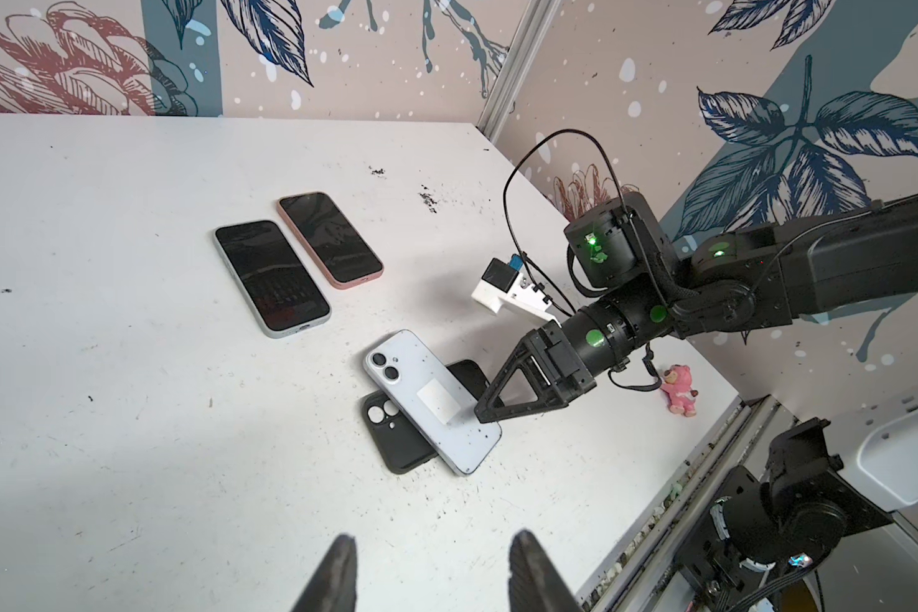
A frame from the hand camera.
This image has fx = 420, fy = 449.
Input: What is the depth gap between the gripper fingertips and the white phone located at (403, 365), along the approach direction only in cm? Roughly is fine. Write numbers in words.
Output: thirty centimetres
Input: gripper to the black phone case located at (403, 446): go left or go right?
Output: left
Input: whats the distance to the pink case located at (341, 285) from the gripper fingers
Use cm. Roughly is fine. Write numbers in words.
Output: forty-one centimetres
Input: How far should the end effector advance along its axis to be level with the black phone case located at (403, 446) in cm? Roughly is fine. Write numbers in words.
Output: twenty-four centimetres
Input: Left or right: which way must the jaws travel to line up with the white phone located at (403, 365)?
Output: left
